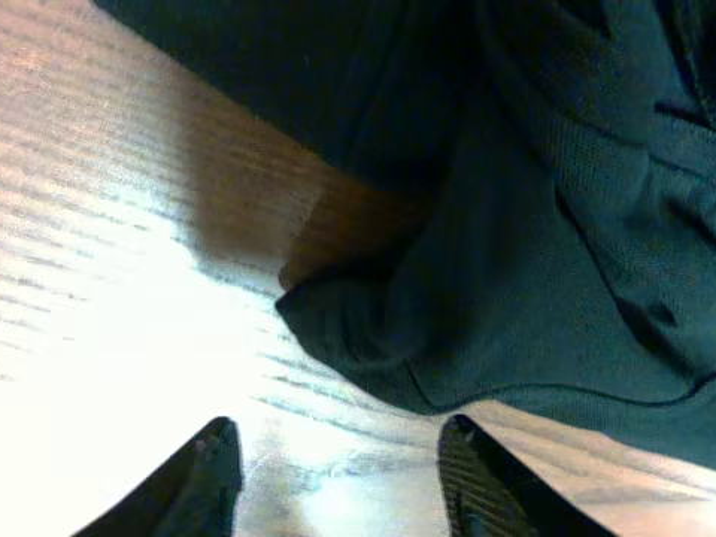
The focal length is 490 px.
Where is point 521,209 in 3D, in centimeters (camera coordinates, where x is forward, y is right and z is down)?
(12.0, 4.0, -1.4)

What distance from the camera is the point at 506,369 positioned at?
135 millimetres

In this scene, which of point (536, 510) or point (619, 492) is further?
point (619, 492)

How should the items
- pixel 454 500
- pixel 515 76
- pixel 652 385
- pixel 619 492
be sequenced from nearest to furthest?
pixel 454 500, pixel 515 76, pixel 652 385, pixel 619 492

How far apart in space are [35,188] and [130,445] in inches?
3.27

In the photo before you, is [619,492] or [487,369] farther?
[619,492]

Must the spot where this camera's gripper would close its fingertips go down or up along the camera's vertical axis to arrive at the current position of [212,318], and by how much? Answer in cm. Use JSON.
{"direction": "up", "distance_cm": 1.9}

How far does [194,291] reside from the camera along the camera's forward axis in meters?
0.139

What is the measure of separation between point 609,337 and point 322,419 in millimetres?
92

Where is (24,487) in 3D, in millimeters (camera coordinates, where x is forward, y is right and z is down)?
(149, -106, 70)

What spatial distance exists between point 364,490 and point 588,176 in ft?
0.415

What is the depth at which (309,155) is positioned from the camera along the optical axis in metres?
0.133

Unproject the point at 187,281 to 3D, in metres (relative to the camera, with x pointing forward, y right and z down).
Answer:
(0.138, -0.049, 0.004)

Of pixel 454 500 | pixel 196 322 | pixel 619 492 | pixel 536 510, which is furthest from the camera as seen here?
pixel 619 492

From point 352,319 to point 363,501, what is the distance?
3.24 inches

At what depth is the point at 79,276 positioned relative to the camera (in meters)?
0.132

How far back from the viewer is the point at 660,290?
0.144 meters

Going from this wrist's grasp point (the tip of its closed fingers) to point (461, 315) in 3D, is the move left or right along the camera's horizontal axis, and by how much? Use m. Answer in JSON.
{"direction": "right", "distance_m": 0.030}

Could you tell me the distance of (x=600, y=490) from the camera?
0.633 feet

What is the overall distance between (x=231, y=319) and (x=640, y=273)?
0.393 feet

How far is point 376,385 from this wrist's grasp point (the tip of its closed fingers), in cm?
4.7

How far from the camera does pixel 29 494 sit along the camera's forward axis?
15.0 cm

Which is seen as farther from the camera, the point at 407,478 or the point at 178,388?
the point at 407,478

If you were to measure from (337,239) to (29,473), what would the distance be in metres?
0.123

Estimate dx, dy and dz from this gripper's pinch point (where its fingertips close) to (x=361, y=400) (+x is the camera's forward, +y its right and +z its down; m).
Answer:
(0.065, 0.006, 0.010)

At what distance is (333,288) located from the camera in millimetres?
136

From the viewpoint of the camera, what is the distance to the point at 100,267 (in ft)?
0.433
